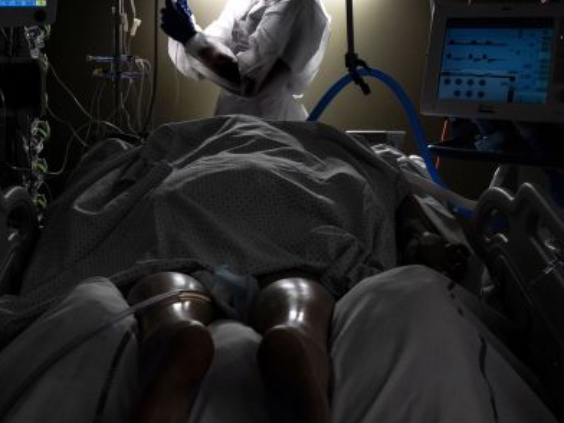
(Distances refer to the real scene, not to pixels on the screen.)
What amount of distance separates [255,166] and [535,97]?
984 millimetres

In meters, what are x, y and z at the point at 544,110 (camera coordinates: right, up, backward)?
(0.69, 0.27, -2.79)

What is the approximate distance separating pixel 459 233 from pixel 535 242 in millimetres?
377

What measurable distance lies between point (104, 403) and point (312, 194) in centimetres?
75

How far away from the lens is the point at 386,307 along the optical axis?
172 centimetres

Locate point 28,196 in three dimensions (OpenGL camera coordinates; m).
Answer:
(-0.55, 0.03, -2.31)

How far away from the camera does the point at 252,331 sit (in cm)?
178

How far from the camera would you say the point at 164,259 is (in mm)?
2052

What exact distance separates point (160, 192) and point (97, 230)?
152 mm

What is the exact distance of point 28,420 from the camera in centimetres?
154

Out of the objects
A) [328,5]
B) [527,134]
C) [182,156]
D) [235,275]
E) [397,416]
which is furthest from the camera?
[328,5]

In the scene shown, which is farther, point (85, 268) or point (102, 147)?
point (102, 147)

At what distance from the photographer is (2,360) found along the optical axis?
1.70m

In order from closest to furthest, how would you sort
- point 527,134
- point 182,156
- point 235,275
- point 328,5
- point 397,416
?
point 397,416
point 235,275
point 182,156
point 527,134
point 328,5

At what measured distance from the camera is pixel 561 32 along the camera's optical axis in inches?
112

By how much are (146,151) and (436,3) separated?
1176 mm

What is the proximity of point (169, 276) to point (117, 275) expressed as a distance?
0.40 ft

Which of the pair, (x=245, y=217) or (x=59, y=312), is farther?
(x=245, y=217)

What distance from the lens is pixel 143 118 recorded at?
13.5ft

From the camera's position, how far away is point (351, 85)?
4.18 meters

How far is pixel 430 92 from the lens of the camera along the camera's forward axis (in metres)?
3.07

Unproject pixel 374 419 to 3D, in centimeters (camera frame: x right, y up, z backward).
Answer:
(13, -29, -153)

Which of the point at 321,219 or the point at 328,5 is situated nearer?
the point at 321,219
